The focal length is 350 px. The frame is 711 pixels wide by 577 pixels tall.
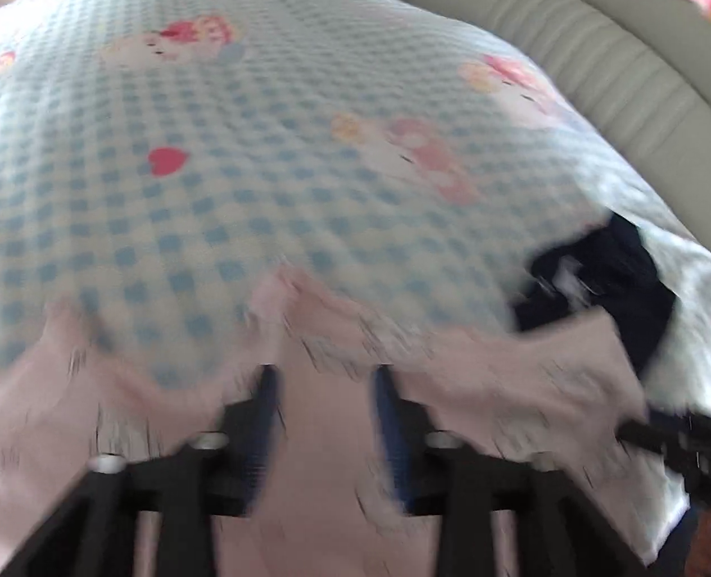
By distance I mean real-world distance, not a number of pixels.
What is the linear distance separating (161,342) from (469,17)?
1.006 m

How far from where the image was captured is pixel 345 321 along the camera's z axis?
20.0 cm

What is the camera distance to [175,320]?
0.548 ft

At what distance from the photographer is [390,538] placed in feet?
0.466

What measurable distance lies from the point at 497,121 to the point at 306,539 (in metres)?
0.478

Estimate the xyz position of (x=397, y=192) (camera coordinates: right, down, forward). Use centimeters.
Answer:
(3.6, -8.1, 28.4)

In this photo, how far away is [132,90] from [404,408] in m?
0.373

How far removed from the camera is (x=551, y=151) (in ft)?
1.277

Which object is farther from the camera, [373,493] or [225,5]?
[225,5]

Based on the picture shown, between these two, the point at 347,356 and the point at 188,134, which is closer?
the point at 347,356

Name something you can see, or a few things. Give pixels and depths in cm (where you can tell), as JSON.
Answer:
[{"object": "ribbed grey headboard", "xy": [612, 76]}, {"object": "blue-and-white checked blanket", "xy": [230, 205], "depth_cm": 22.0}]

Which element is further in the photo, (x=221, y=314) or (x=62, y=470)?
(x=221, y=314)

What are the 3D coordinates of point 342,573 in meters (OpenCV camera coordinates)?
(-0.002, 0.136, 0.124)

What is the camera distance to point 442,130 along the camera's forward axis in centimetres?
36.9

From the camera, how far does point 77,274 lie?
0.514 feet

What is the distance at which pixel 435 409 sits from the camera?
0.190 meters

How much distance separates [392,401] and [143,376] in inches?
4.91

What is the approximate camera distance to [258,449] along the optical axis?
77 mm
